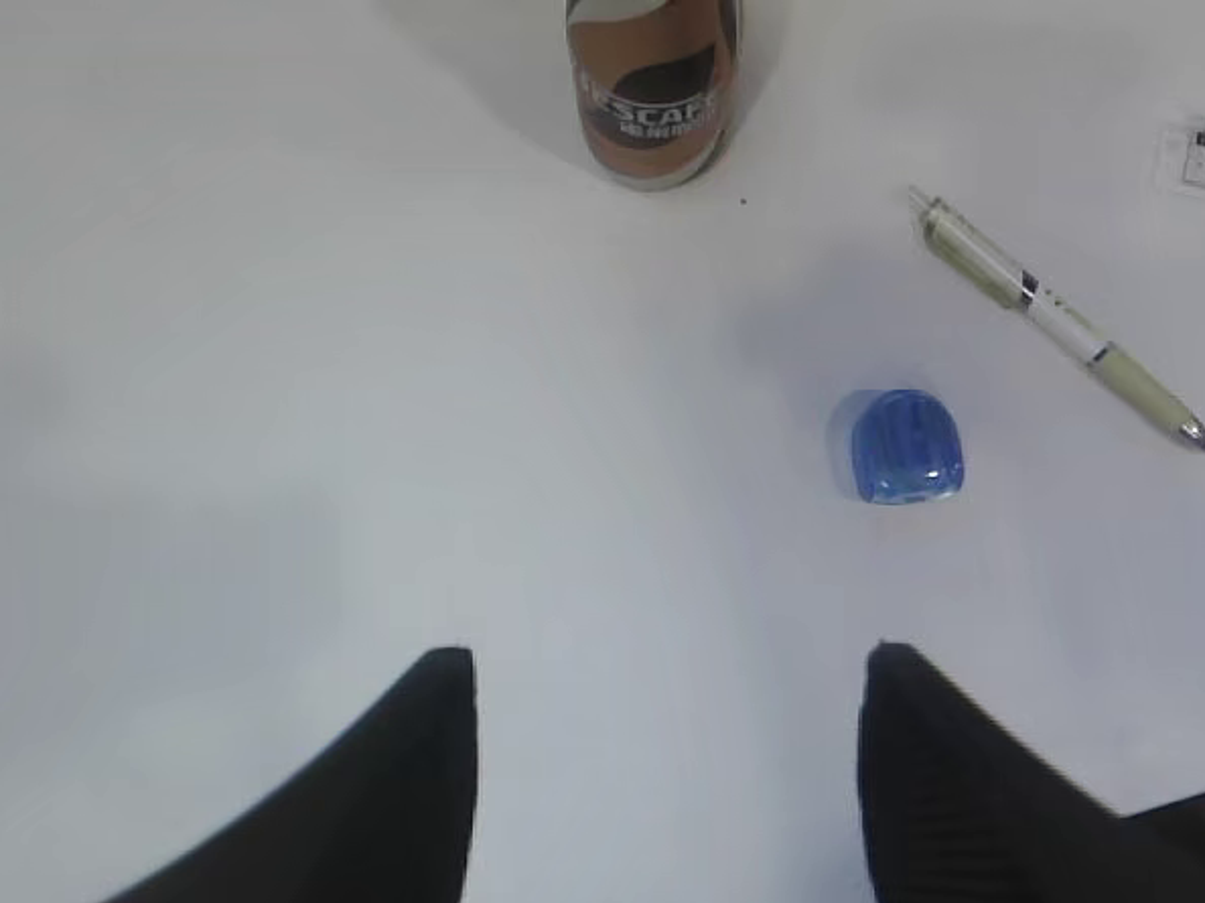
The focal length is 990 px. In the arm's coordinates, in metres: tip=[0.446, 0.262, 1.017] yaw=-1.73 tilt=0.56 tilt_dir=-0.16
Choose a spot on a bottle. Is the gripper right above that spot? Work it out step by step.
Bottle: pixel (656, 61)
Where the gripper would land: (659, 670)
Error right in the image ≈ -0.003 m
Error up in the image ≈ 0.185 m
Image right, in the arm's axes = (cos(yaw), sin(yaw)) = (cos(-1.73), sin(-1.73)) = (-0.159, -0.987)
Image up, in the arm's axes = (-sin(yaw), cos(yaw)) = (0.987, -0.159)
Move = error right × image right + error up × image up = -0.003 × (-0.159, -0.987) + 0.185 × (0.987, -0.159) = (0.183, -0.026) m
Target = tip + move = (0.446, 0.262) + (0.183, -0.026) = (0.629, 0.236) m
Length of the move = √(0.183² + (-0.026)²) = 0.185 m
Lined up (within 0.02 m)? 0.185 ≥ 0.02, so no
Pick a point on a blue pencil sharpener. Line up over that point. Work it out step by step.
Blue pencil sharpener: pixel (907, 461)
Where the gripper would land: (659, 670)
Error right in the image ≈ 0.087 m
Error up in the image ≈ 0.074 m
Image right, in the arm's axes = (cos(yaw), sin(yaw)) = (cos(-1.73), sin(-1.73)) = (-0.159, -0.987)
Image up, in the arm's axes = (-sin(yaw), cos(yaw)) = (0.987, -0.159)
Move = error right × image right + error up × image up = 0.087 × (-0.159, -0.987) + 0.074 × (0.987, -0.159) = (0.059, -0.098) m
Target = tip + move = (0.446, 0.262) + (0.059, -0.098) = (0.505, 0.164) m
Length of the move = √(0.059² + (-0.098)²) = 0.114 m
Lined up to begin with (within 0.02 m)? 0.114 ≥ 0.02, so no
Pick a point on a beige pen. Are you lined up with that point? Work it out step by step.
Beige pen: pixel (954, 238)
Where the gripper would land: (659, 670)
Error right in the image ≈ 0.110 m
Error up in the image ≈ 0.161 m
Image right, in the arm's axes = (cos(yaw), sin(yaw)) = (cos(-1.73), sin(-1.73)) = (-0.159, -0.987)
Image up, in the arm's axes = (-sin(yaw), cos(yaw)) = (0.987, -0.159)
Move = error right × image right + error up × image up = 0.110 × (-0.159, -0.987) + 0.161 × (0.987, -0.159) = (0.141, -0.134) m
Target = tip + move = (0.446, 0.262) + (0.141, -0.134) = (0.587, 0.128) m
Length of the move = √(0.141² + (-0.134)²) = 0.195 m
Lined up (within 0.02 m)? 0.195 ≥ 0.02, so no
